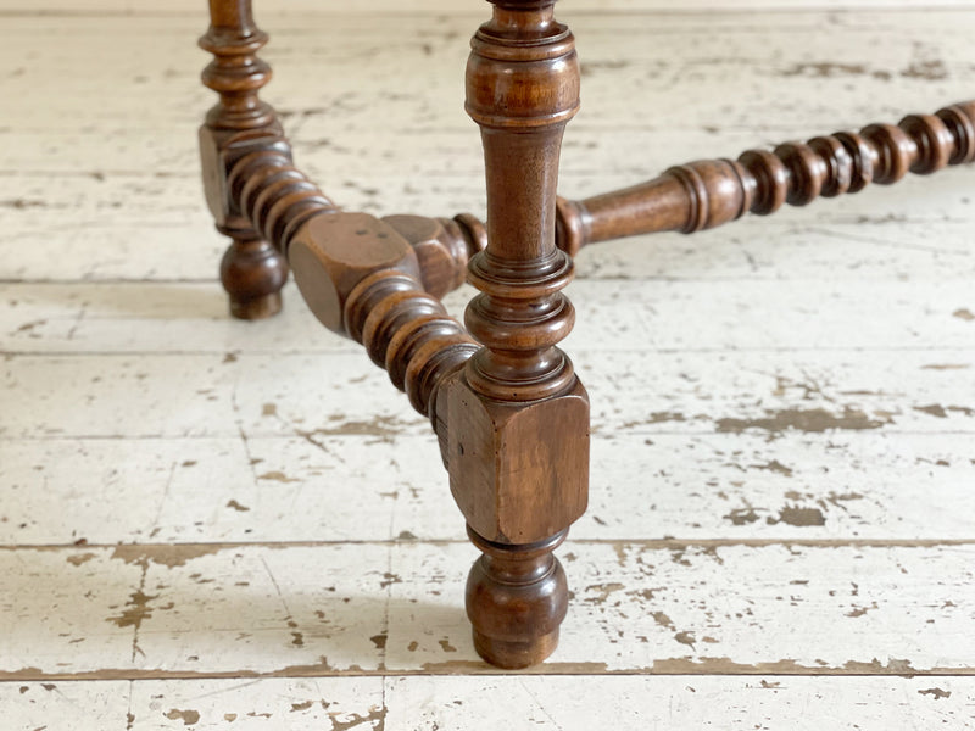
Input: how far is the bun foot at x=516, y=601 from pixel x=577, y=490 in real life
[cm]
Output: 6.3cm.
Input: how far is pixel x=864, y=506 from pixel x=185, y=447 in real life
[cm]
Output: 40.1cm.
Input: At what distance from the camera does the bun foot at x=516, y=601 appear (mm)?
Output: 963mm.
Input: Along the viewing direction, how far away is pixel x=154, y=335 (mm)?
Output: 1304mm.
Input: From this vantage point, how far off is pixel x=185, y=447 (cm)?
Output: 115.7cm.
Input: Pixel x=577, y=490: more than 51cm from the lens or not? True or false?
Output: True.
